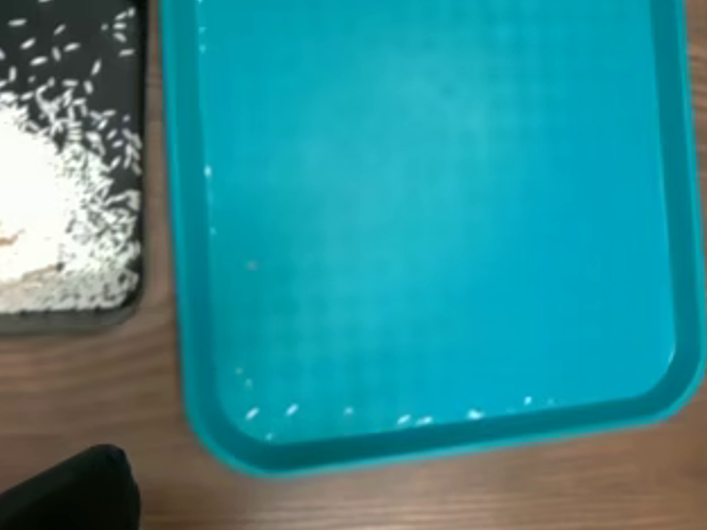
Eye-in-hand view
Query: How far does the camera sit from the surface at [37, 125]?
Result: About 0.399m.
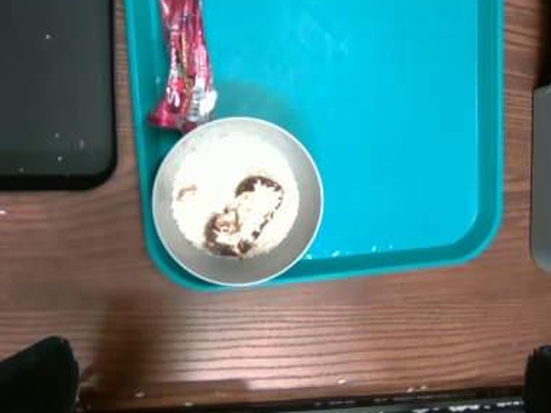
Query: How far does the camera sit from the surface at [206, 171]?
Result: About 0.353m.
